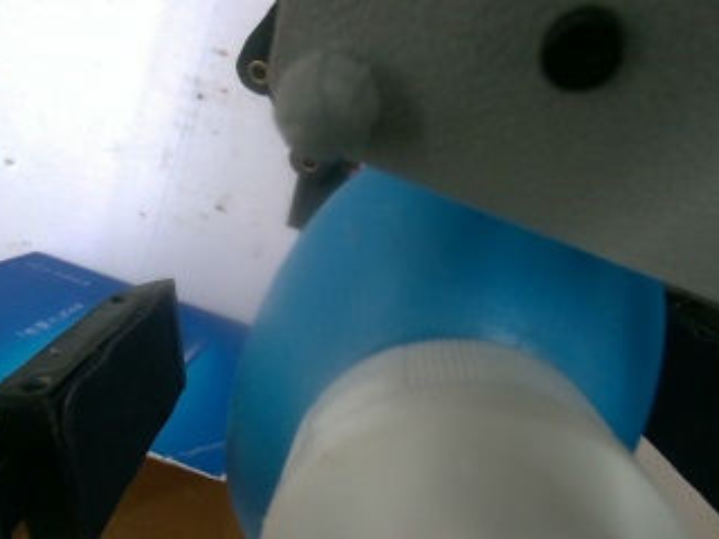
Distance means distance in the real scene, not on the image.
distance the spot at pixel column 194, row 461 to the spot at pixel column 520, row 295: 197 mm
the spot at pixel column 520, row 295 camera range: 61 mm
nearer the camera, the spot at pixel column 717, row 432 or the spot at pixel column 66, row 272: the spot at pixel column 717, row 432
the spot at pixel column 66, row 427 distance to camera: 63 mm
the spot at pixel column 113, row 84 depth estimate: 327 mm
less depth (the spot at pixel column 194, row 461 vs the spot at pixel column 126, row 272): the spot at pixel column 194, row 461
